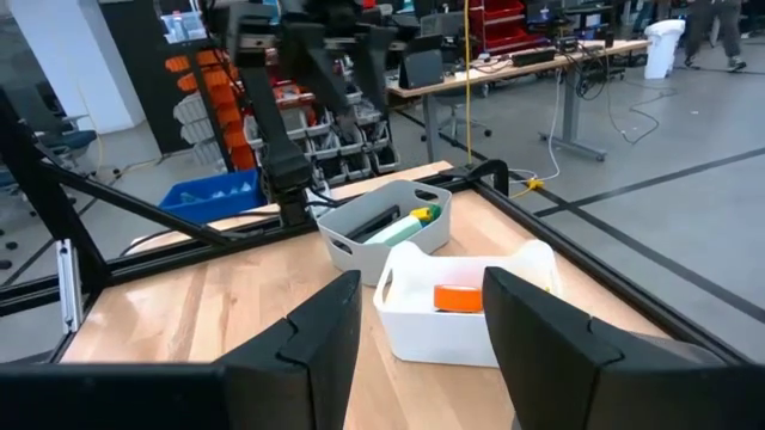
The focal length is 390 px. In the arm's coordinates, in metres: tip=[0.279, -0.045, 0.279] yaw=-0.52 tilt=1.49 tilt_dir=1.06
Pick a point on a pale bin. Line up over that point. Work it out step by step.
Pale bin: pixel (360, 253)
Spot straight below the gripper: below the image
Offset right in the image ≈ -0.080 m
Offset up in the image ≈ 0.382 m
Image right, in the arm's axes = (cos(yaw), sin(yaw)) = (cos(-0.52), sin(-0.52)) = (0.868, -0.497)
Image up, in the arm's axes = (-sin(yaw), cos(yaw)) = (0.497, 0.868)
Move = offset right × image right + offset up × image up = -0.080 × (0.868, -0.497) + 0.382 × (0.497, 0.868) = (0.120, 0.371) m
Goal = tip + move = (0.279, -0.045) + (0.120, 0.371) = (0.399, 0.326) m
Distance to move = √(0.120² + 0.371²) = 0.390 m
Lined up before moving (within 0.02 m)? 0.390 ≥ 0.02, so no
